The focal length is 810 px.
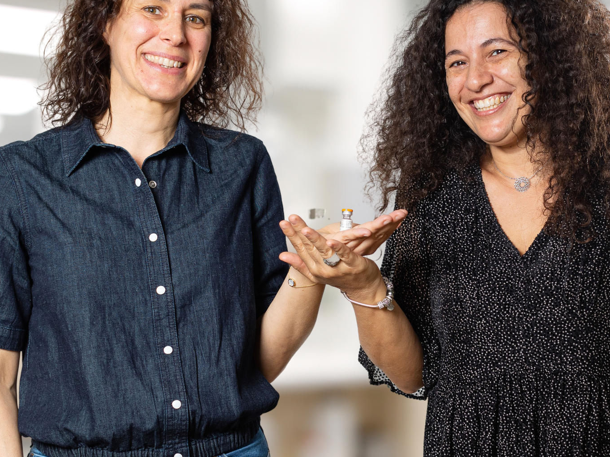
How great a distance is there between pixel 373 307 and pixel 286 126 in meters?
2.36

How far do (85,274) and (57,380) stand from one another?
0.44 ft

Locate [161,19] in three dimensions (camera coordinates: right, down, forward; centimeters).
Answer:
(-18, -27, 109)

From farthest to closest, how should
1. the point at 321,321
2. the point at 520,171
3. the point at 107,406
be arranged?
1. the point at 321,321
2. the point at 520,171
3. the point at 107,406

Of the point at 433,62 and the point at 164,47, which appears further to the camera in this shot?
the point at 433,62

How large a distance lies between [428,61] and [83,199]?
56 cm

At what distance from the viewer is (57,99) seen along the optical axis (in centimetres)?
119

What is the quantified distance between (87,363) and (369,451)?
193 cm

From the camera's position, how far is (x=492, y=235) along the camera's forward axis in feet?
3.66

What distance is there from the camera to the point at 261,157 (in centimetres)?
118

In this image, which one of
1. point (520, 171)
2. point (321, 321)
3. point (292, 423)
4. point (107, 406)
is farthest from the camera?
point (321, 321)

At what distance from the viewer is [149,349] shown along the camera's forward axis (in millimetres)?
1023

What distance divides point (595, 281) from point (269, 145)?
7.87 feet

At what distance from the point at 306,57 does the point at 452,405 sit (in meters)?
2.58

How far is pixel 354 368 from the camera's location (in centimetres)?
270

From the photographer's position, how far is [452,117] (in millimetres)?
1254

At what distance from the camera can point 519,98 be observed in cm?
114

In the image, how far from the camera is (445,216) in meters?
1.16

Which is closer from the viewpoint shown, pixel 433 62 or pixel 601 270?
pixel 601 270

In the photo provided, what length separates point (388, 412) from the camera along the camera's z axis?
2.81 meters

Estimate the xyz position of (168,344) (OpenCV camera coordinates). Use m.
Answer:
(-0.17, 0.15, 1.03)

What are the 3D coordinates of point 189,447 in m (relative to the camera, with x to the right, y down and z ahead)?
(-0.14, 0.27, 1.01)
